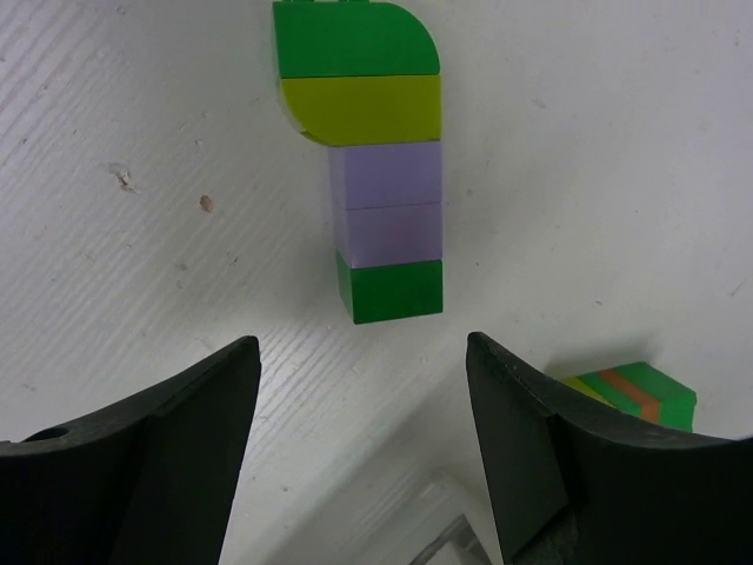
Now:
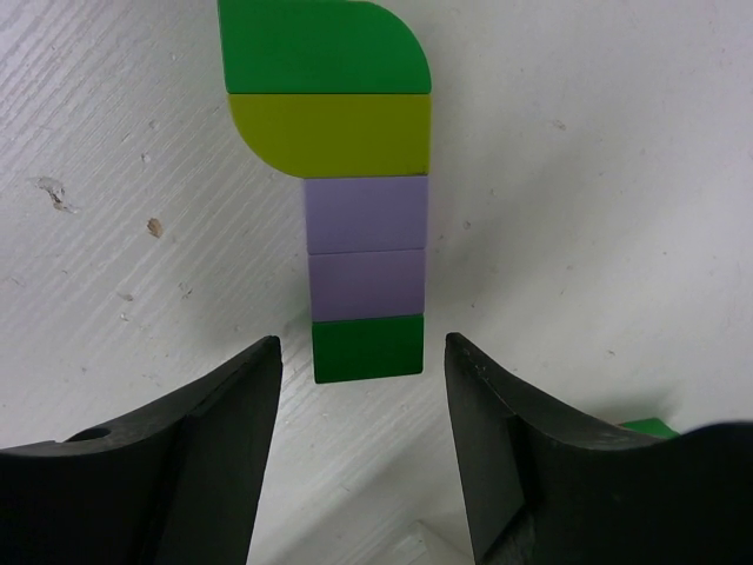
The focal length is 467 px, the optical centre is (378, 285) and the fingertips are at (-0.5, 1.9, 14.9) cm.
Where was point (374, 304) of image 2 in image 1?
[401, 251]
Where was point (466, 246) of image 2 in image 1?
[470, 211]
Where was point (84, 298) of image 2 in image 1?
[145, 269]
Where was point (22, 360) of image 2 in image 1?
[91, 328]
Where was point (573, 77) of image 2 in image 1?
[548, 64]
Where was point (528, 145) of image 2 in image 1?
[516, 121]
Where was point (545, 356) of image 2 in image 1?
[541, 307]
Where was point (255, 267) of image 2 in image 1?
[291, 236]
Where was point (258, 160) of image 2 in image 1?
[297, 139]
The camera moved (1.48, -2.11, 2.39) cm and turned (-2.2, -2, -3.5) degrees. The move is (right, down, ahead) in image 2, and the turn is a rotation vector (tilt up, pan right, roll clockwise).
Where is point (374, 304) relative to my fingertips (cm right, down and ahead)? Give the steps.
In image 1: (401, 251)
Lens distortion: small
Without the rotation = (401, 251) rotated by (2.2, 2, 3.5) degrees = (420, 235)
Disparity in y = 235 - 304 = -69 px
Pixels from centre = 235 - 285 = -50 px
Depth = (focal length * move down - pixels from centre * move ahead) / disparity = (467 * (-2.11) - (-50) * 2.39) / (-69) = (-985.37 - (-119.5)) / (-69) = -865.87 / (-69) = 12.5 cm
Right of the camera = (x - centre x) * depth / focal length = (374 - 378) * 12.5 / 467 = -0.1 cm
Down from the camera = (y - centre y) * depth / focal length = (304 - 285) * 12.5 / 467 = 0.5 cm
Offset = (right, down, depth) - fingertips = (-0.1, 0.5, 12.5) - (-0.5, 1.9, 14.9) = (0.4, -1.4, -2.4) cm
If I closed now, would that point be between the fingertips? no
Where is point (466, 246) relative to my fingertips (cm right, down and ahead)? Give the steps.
In image 1: (470, 211)
Lens distortion: small
Without the rotation = (470, 211) rotated by (2.2, 2, 3.5) degrees = (493, 198)
Disparity in y = 198 - 246 = -48 px
Pixels from centre = 198 - 285 = -87 px
Depth = (focal length * move down - pixels from centre * move ahead) / disparity = (467 * (-2.11) - (-87) * 2.39) / (-48) = (-985.37 - (-207.93)) / (-48) = -777.44 / (-48) = 16.2 cm
Right of the camera = (x - centre x) * depth / focal length = (466 - 378) * 16.2 / 467 = 3.1 cm
Down from the camera = (y - centre y) * depth / focal length = (246 - 285) * 16.2 / 467 = -1.4 cm
Offset = (right, down, depth) - fingertips = (3.1, -1.4, 16.2) - (-0.5, 1.9, 14.9) = (3.6, -3.3, 1.3) cm
If I closed now, would that point be between the fingertips? no
